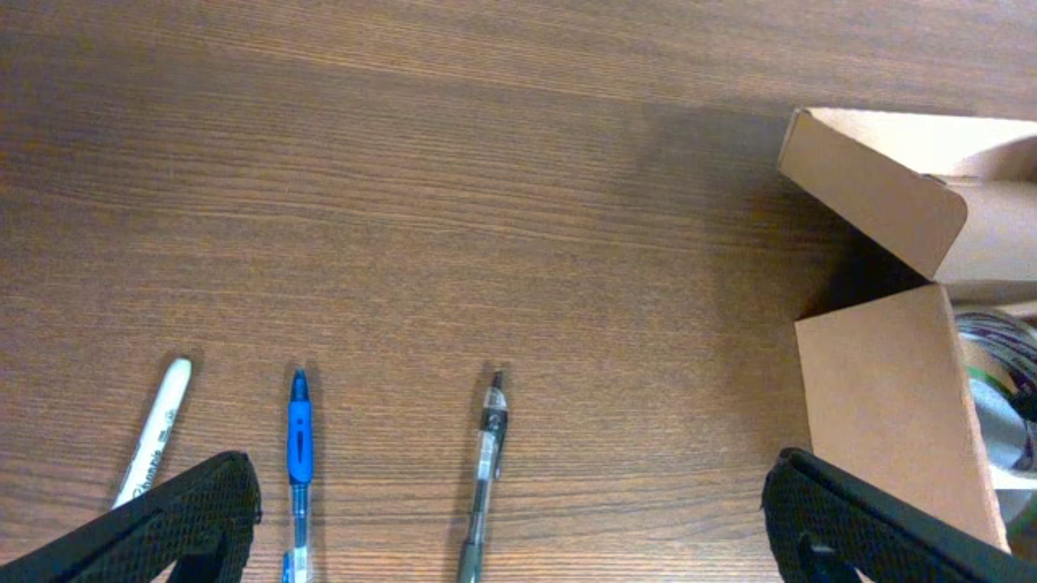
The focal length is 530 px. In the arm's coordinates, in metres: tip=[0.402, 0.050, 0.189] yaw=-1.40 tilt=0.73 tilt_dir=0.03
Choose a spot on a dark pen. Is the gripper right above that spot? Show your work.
Dark pen: at (495, 405)
Where the gripper would land: (471, 448)
Offset right in the image ≈ 0.012 m
Offset up in the image ≈ 0.022 m
Image right, in the arm's axes = (cos(yaw), sin(yaw)) = (cos(-1.40), sin(-1.40)) = (0.170, -0.985)
Image up, in the arm's axes = (-sin(yaw), cos(yaw)) = (0.985, 0.170)
Move = offset right × image right + offset up × image up = 0.012 × (0.170, -0.985) + 0.022 × (0.985, 0.170) = (0.024, -0.008) m
Goal = tip + move = (0.402, 0.050) + (0.024, -0.008) = (0.426, 0.042) m
Length of the move = √(0.024² + (-0.008)²) = 0.025 m
Lined up (within 0.02 m)? 0.025 ≥ 0.02, so no
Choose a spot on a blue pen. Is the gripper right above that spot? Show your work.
Blue pen: at (300, 472)
Where the gripper would land: (471, 448)
Offset right in the image ≈ -0.084 m
Offset up in the image ≈ -0.012 m
Image right, in the arm's axes = (cos(yaw), sin(yaw)) = (cos(-1.40), sin(-1.40)) = (0.170, -0.985)
Image up, in the arm's axes = (-sin(yaw), cos(yaw)) = (0.985, 0.170)
Move = offset right × image right + offset up × image up = -0.084 × (0.170, -0.985) + (-0.012) × (0.985, 0.170) = (-0.026, 0.081) m
Goal = tip + move = (0.402, 0.050) + (-0.026, 0.081) = (0.376, 0.131) m
Length of the move = √((-0.026)² + 0.081²) = 0.085 m
Lined up (within 0.02 m)? 0.085 ≥ 0.02, so no
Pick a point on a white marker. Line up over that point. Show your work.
White marker: at (141, 470)
Where the gripper would land: (471, 448)
Offset right in the image ≈ -0.158 m
Offset up in the image ≈ -0.012 m
Image right, in the arm's axes = (cos(yaw), sin(yaw)) = (cos(-1.40), sin(-1.40)) = (0.170, -0.985)
Image up, in the arm's axes = (-sin(yaw), cos(yaw)) = (0.985, 0.170)
Move = offset right × image right + offset up × image up = -0.158 × (0.170, -0.985) + (-0.012) × (0.985, 0.170) = (-0.039, 0.154) m
Goal = tip + move = (0.402, 0.050) + (-0.039, 0.154) = (0.363, 0.204) m
Length of the move = √((-0.039)² + 0.154²) = 0.159 m
Lined up to begin with (within 0.02 m)? 0.159 ≥ 0.02, so no
